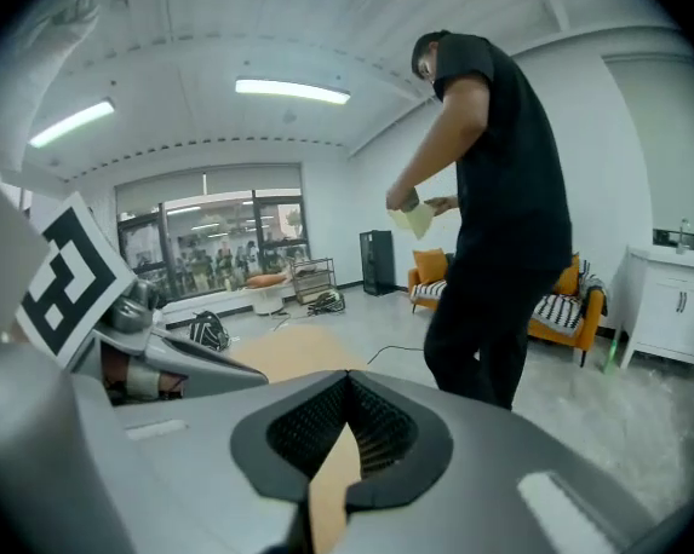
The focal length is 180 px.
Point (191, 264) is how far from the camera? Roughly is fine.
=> 256 cm
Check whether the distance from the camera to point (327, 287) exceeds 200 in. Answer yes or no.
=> no
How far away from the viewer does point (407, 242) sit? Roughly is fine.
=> 262 cm
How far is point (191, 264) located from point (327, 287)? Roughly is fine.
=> 238 cm
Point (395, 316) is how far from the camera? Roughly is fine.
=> 202 cm
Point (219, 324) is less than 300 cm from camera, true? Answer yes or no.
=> yes
